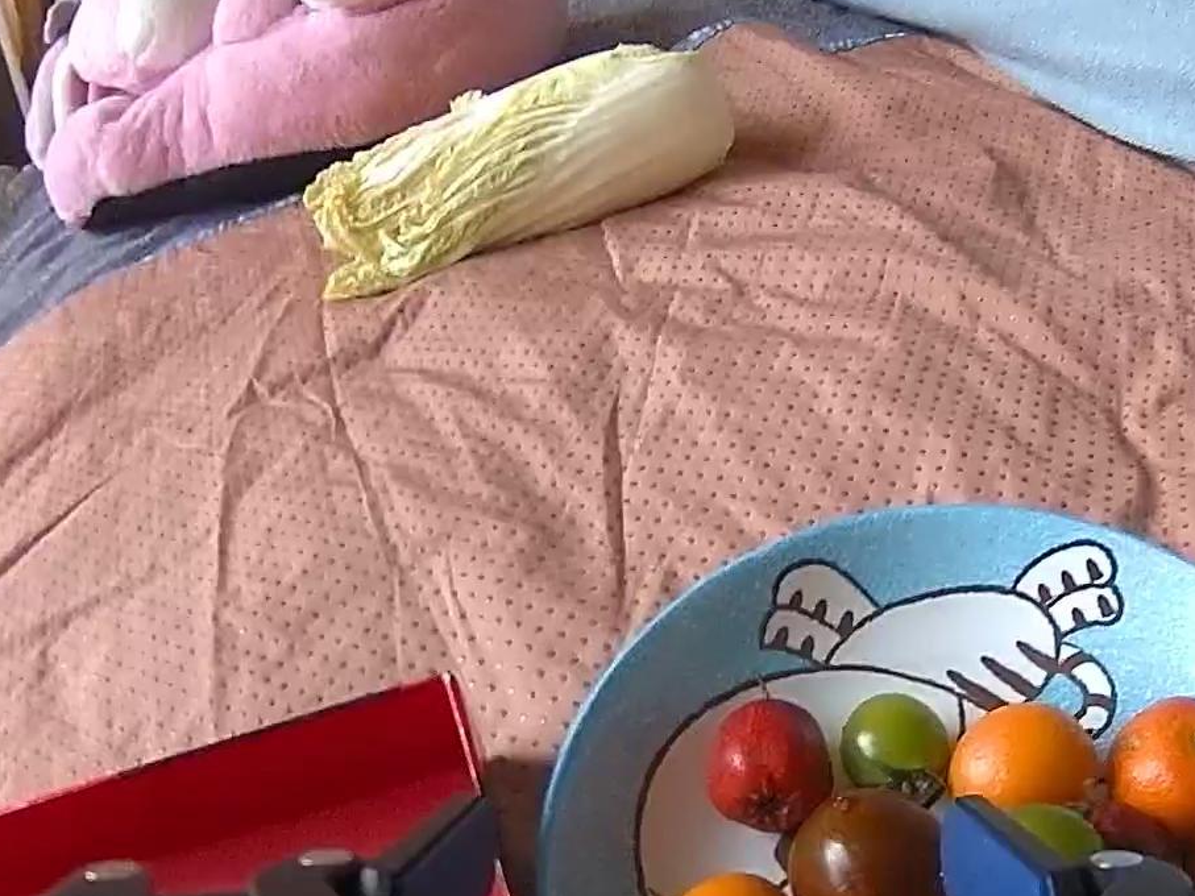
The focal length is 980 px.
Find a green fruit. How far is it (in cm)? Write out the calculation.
Pixel: (897, 742)
Opposite edges: (844, 729), (949, 757)
Size in pixels = √((949 − 844)² + (757 − 729)²) = 109 px
True size ≈ 2.6 cm
Distance from the camera = focal length × true size / size in pixels = 980 × 2.6 / 109 = 23.4 cm
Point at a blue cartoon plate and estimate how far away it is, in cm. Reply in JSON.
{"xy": [970, 612], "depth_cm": 26.9}
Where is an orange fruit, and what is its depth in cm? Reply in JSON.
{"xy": [1029, 754], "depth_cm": 21.3}
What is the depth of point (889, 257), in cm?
37.3
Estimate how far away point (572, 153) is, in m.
0.41
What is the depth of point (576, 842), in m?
0.21
